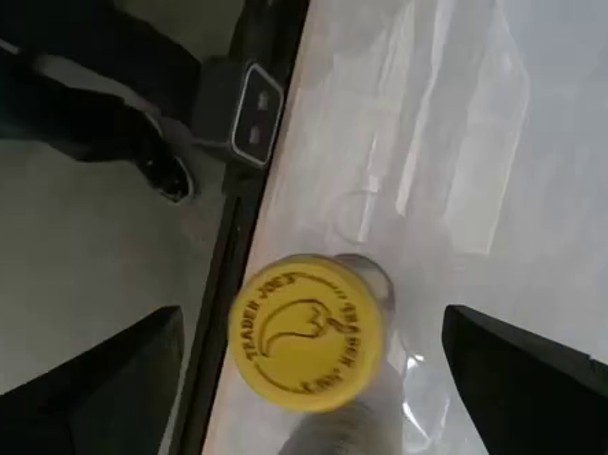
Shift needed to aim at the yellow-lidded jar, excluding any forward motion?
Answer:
Left: 0.1 cm / down: 1.5 cm
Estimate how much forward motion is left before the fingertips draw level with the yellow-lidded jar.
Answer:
About 2.1 cm
